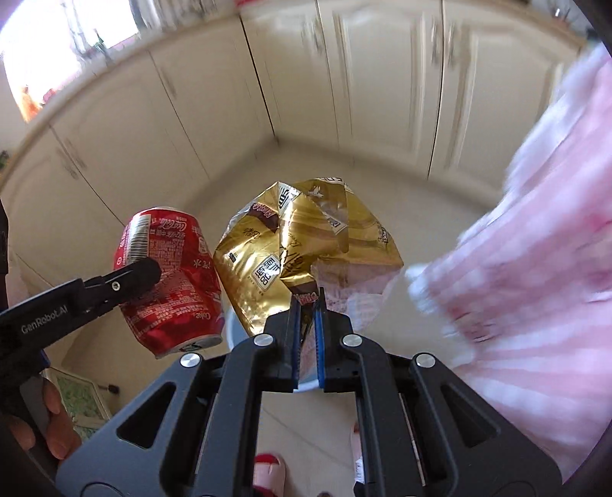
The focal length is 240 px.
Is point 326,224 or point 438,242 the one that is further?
point 438,242

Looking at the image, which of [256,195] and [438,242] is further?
[256,195]

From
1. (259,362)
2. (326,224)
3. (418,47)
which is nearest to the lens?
(259,362)

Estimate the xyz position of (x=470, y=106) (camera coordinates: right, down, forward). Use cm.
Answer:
(48.8, -38.6, 50.3)

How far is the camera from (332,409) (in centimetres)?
49.3

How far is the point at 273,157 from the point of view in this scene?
1.226 metres

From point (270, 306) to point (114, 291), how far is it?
9.4 cm

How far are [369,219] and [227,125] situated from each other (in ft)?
3.394

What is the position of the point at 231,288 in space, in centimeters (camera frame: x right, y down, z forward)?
(-5.4, 3.7, 15.8)

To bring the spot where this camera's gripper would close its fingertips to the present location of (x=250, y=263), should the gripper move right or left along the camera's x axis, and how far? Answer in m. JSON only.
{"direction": "left", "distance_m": 0.040}

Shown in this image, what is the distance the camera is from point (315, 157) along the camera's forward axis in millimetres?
1158

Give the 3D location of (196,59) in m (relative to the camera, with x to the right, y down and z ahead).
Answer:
(-0.445, -0.704, 0.667)

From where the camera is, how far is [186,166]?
35.14 inches

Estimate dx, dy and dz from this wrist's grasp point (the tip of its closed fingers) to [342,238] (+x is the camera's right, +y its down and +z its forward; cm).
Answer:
(2.0, -3.5, 1.3)

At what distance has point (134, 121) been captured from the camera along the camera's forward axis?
0.612m

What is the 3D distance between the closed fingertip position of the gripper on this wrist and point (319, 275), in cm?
1.5

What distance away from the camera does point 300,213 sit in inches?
5.55

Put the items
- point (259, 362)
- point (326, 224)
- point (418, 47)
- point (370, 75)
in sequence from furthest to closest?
point (370, 75) → point (418, 47) → point (326, 224) → point (259, 362)

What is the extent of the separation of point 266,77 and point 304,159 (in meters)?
0.463

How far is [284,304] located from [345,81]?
0.863 m

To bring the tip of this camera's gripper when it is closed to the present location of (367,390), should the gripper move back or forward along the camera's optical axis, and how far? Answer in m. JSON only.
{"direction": "back", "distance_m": 0.073}

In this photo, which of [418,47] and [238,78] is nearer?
[418,47]

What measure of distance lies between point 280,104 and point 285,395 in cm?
117.5

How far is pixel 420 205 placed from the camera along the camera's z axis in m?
0.853

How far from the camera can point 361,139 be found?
90.0 centimetres

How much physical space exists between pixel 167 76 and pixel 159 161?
346mm

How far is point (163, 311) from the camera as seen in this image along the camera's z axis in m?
0.123
